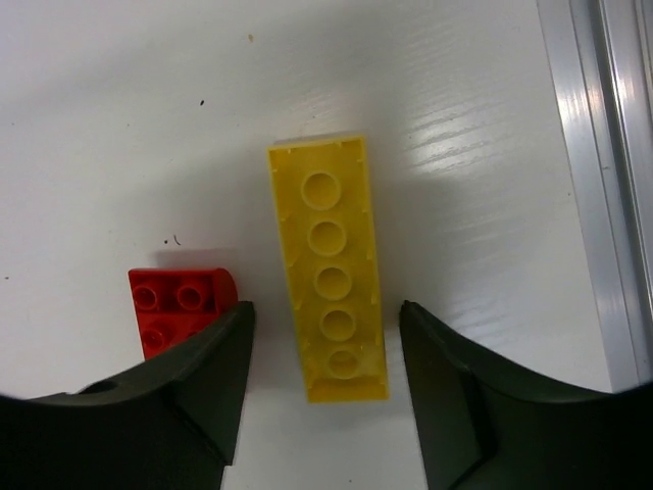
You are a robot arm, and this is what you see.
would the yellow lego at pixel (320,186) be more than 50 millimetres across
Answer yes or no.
No
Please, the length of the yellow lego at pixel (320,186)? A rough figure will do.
Approx. 93 millimetres
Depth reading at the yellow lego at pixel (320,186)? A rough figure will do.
Approx. 128 millimetres
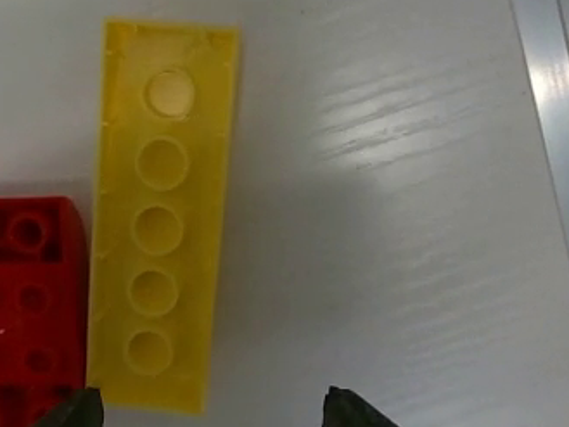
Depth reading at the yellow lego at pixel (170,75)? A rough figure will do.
Approx. 156 millimetres
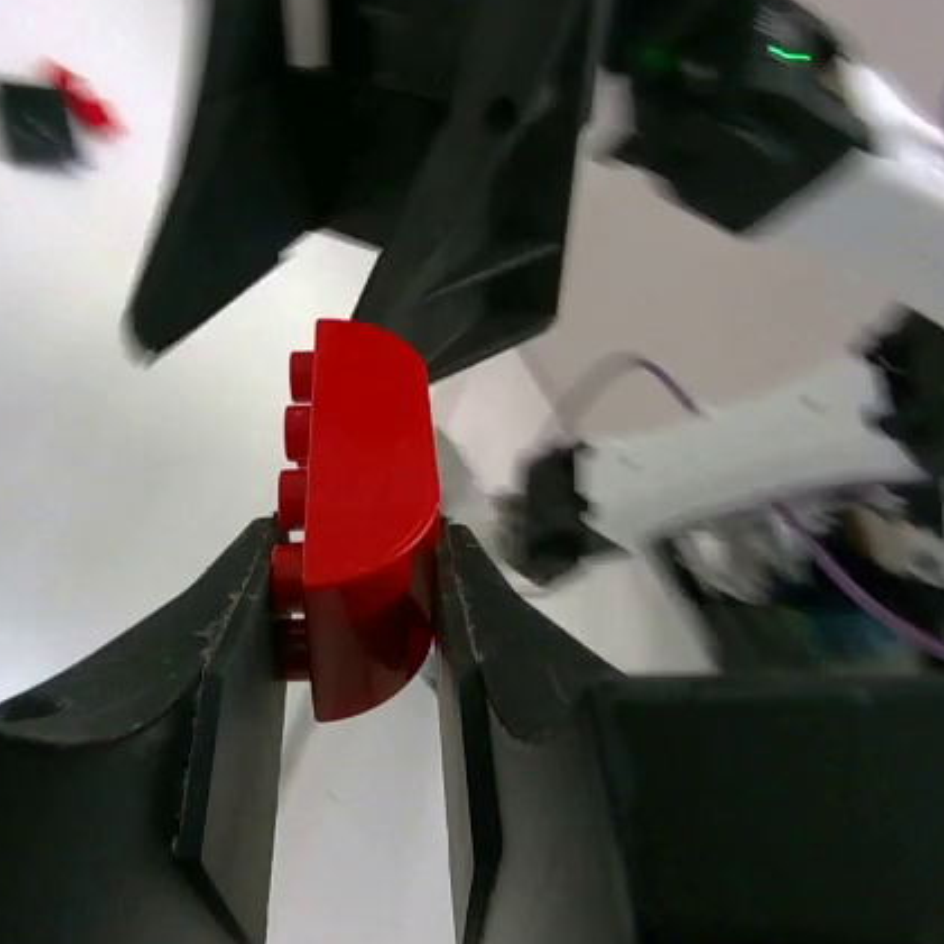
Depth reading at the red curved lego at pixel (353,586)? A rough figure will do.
Approx. 120 millimetres
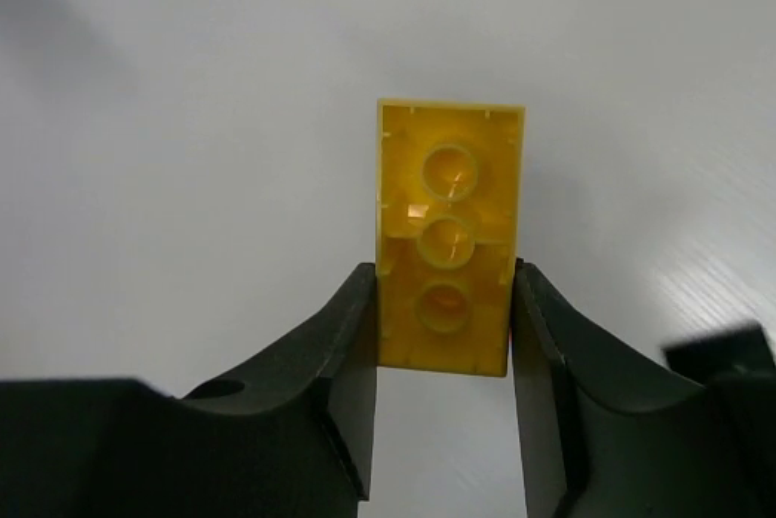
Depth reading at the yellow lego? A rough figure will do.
Approx. 127 millimetres
